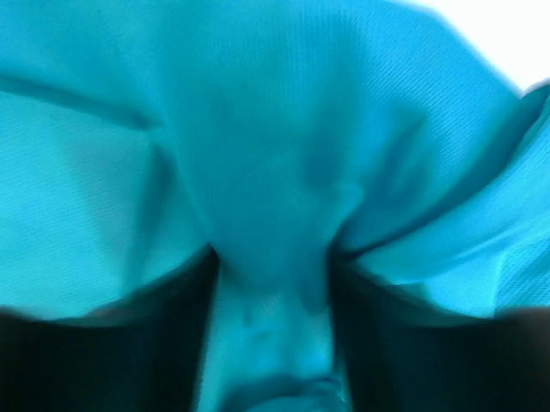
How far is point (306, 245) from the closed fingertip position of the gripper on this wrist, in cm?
2.0

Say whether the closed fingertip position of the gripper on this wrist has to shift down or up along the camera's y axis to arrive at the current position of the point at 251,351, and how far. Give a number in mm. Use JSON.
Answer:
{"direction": "down", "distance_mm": 46}

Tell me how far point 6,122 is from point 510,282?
0.694 feet

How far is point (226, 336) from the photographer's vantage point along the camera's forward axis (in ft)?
0.498

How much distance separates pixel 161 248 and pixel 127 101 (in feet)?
0.200

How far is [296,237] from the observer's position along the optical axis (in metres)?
0.135

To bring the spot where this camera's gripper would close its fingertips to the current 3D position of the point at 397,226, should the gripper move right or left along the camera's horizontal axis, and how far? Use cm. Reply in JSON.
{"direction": "right", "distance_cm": 4.9}

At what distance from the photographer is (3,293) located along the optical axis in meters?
0.139

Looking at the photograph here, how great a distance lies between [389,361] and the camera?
6.2cm

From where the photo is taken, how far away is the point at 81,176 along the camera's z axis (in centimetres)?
13.4

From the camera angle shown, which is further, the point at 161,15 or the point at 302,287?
the point at 302,287

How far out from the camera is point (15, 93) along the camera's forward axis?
12.3 cm

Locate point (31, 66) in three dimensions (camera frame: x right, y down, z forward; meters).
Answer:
(-0.089, -0.052, 0.120)

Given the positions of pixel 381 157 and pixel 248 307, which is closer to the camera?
pixel 381 157

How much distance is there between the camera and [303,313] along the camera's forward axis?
146mm

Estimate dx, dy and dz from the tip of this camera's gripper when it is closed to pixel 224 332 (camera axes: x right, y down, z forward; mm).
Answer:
(-21, 37, 2)

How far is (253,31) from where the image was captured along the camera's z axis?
0.114 meters

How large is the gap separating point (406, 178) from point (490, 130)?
0.034 meters

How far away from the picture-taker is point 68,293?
141 millimetres

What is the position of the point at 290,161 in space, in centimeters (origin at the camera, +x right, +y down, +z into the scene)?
(0.5, -1.8, 12.8)

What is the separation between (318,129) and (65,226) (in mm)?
110

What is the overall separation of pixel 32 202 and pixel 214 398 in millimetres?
120

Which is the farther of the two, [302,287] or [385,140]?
[302,287]

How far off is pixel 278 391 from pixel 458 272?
0.320 feet

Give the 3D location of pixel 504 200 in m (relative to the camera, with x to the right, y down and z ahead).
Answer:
(0.086, -0.003, 0.125)
